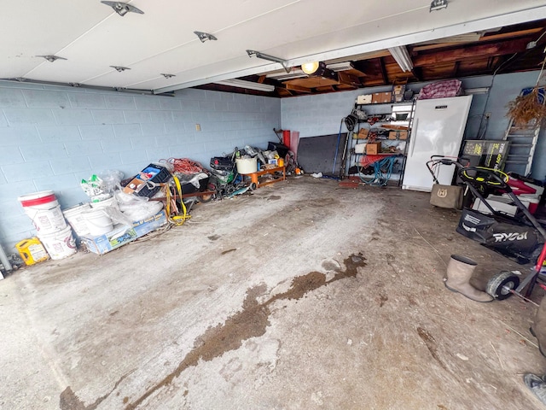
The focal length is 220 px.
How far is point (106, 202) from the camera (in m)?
2.88
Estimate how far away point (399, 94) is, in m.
4.46
